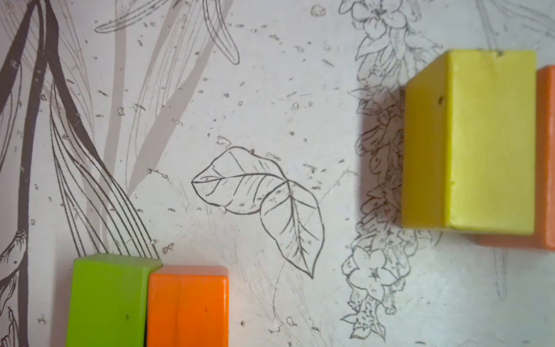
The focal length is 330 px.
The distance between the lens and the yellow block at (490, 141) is 13.5 cm.
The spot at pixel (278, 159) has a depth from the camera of 15.6 cm.
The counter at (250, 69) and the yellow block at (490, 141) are 9.5 cm apart.
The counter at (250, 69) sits 16.0 cm from the camera.
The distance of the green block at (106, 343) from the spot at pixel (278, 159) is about 10.2 cm.
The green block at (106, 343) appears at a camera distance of 10.6 cm.
